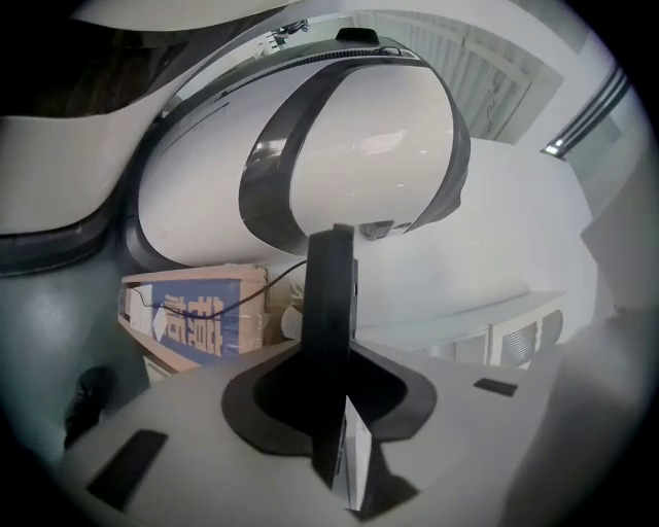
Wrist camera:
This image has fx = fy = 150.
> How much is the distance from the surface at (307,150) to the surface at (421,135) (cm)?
approximately 18.7 centimetres
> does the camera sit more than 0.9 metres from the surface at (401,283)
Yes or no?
no
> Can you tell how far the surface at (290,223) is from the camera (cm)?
approximately 29.6 centimetres
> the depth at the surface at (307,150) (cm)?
approximately 20.4 centimetres
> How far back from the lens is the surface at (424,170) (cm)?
approximately 21.8 centimetres
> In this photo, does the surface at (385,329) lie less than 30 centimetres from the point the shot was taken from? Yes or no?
no
